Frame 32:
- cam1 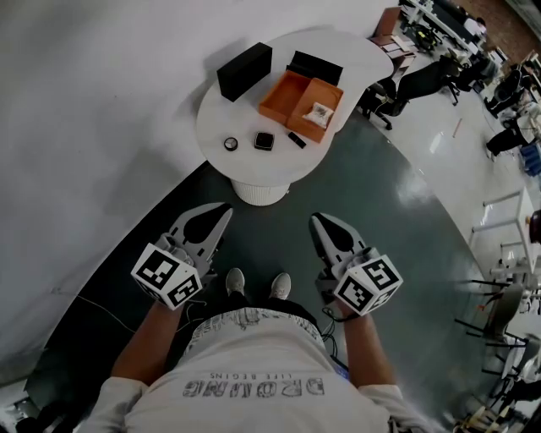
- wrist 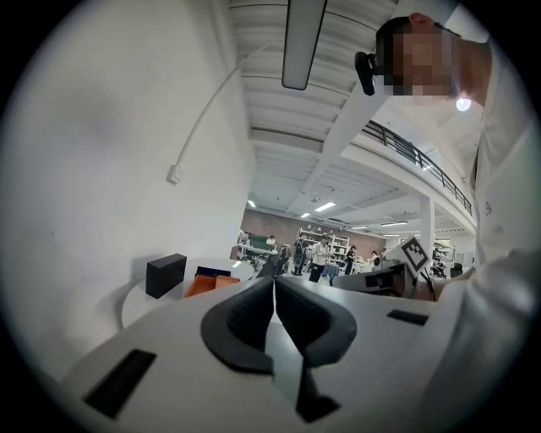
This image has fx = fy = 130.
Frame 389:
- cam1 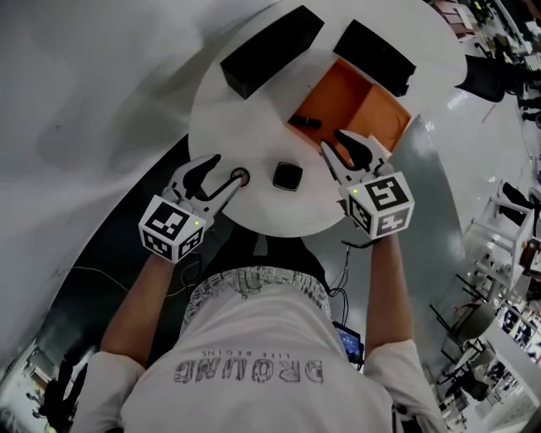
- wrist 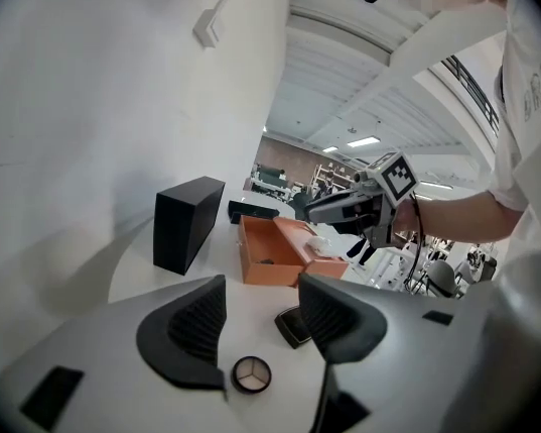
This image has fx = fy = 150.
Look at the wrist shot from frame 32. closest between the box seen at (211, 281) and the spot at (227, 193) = the box seen at (211, 281)
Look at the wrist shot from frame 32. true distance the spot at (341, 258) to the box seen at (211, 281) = 14.3ft
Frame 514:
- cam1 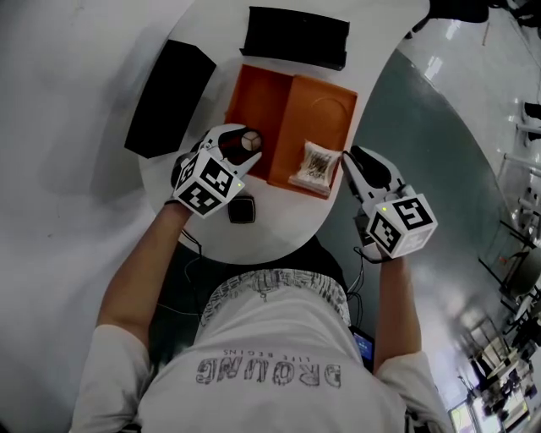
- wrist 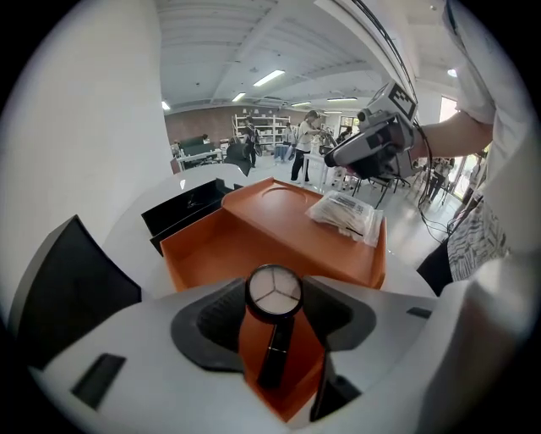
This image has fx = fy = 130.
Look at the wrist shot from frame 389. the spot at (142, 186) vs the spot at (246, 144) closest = the spot at (142, 186)
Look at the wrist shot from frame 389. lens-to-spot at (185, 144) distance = 1.5ft
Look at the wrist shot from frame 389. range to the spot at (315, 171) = 13.3ft
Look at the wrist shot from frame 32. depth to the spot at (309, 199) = 11.8ft
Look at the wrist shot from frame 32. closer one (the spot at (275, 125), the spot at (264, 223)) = the spot at (275, 125)
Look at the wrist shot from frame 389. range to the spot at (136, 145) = 0.8ft
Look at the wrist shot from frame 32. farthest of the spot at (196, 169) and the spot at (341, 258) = the spot at (341, 258)
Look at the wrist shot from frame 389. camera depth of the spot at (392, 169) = 0.6ft
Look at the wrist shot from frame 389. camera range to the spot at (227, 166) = 3.4ft
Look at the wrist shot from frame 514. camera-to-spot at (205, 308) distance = 0.2ft
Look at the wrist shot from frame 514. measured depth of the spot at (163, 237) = 0.6ft
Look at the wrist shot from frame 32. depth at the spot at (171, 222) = 2.3ft
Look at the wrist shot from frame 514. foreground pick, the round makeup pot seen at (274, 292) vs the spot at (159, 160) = the round makeup pot seen at (274, 292)
